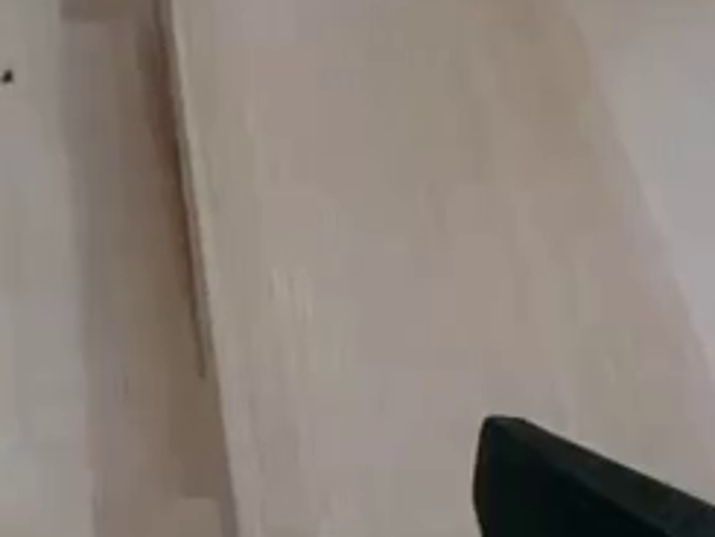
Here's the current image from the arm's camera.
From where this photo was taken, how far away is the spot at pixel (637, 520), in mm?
85mm
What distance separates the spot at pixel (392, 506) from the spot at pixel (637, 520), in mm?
110mm
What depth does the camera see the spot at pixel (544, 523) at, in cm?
9.7cm
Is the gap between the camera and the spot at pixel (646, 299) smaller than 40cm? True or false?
True
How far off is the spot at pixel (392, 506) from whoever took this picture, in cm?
19.1cm
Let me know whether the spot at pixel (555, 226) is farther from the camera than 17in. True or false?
False
